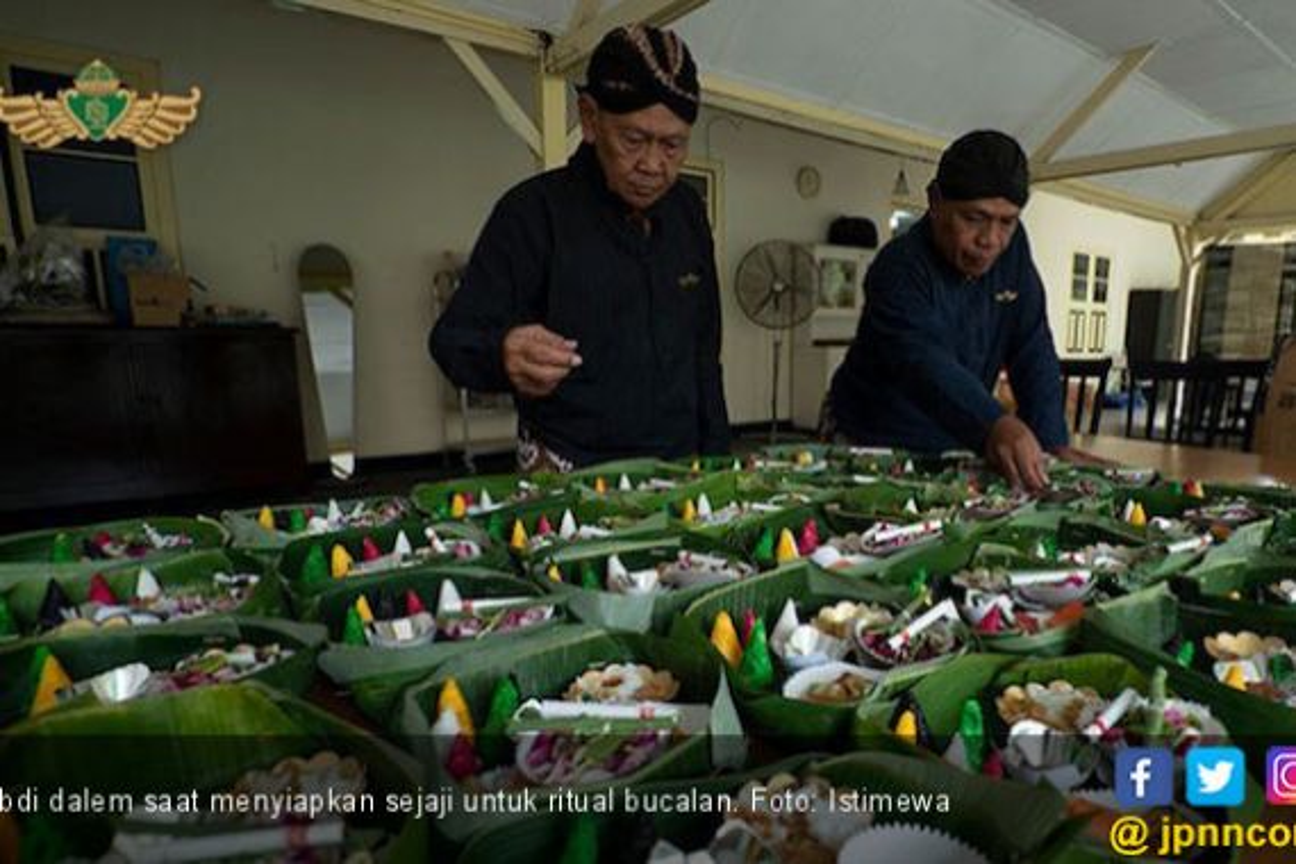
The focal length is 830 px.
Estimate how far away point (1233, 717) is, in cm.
65.8
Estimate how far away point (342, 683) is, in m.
0.72
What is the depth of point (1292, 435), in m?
1.98
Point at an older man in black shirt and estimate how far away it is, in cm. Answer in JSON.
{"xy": [603, 280], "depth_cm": 139.7}
